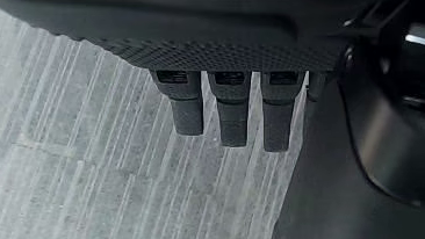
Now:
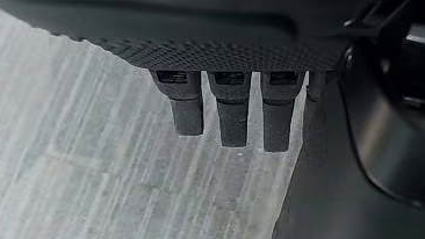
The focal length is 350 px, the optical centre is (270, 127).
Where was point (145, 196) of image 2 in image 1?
[122, 182]
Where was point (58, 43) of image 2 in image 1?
[26, 30]
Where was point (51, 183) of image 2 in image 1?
[25, 173]
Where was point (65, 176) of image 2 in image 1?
[39, 165]
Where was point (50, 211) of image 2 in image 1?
[25, 200]
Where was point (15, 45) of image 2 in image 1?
out of view
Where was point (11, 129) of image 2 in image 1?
out of view
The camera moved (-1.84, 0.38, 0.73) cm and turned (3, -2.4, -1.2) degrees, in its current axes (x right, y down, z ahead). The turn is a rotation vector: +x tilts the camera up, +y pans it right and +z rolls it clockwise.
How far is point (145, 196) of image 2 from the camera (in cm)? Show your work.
Same point in image 1: (122, 182)
Lens distortion: small
With the camera's turn undone = (122, 182) rotated by (-3, 2.4, 1.2) degrees = (136, 197)
Shift in x = 136 - 145 = -9 px, too small to triangulate
Depth by eye ~ 57.1 cm
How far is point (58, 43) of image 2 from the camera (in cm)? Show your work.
Same point in image 1: (26, 30)
Lens distortion: small
With the camera's turn undone = (26, 30) rotated by (-3, 2.4, 1.2) degrees = (52, 47)
Shift in x = 52 - 58 = -6 px, too small to triangulate
Depth by eye ~ 65.2 cm
